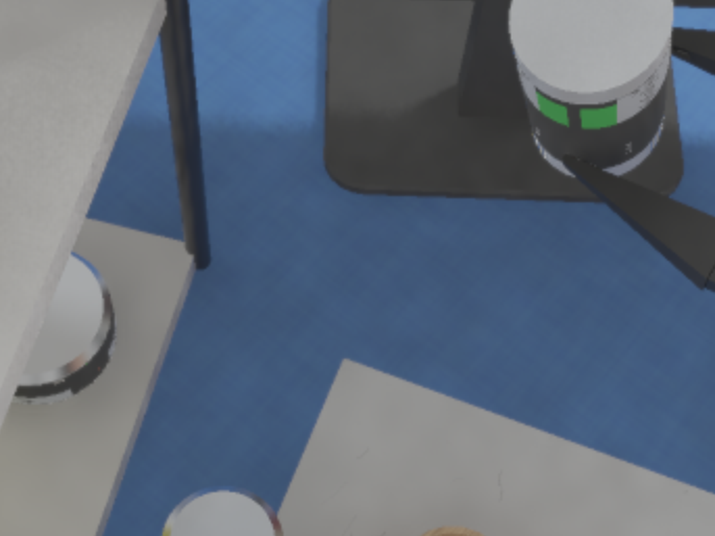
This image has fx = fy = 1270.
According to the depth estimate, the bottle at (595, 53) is 51.7 centimetres from the camera.
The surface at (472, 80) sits 77.1 centimetres from the camera.
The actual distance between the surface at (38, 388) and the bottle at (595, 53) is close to 33.4 centimetres.
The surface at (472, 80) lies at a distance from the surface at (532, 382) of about 18.4 centimetres.
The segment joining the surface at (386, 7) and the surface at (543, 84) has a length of 33.6 centimetres.
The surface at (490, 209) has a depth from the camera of 78.2 centimetres.
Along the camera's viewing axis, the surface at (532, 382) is 72.8 centimetres out.
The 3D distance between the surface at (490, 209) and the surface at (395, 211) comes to 5.8 centimetres.
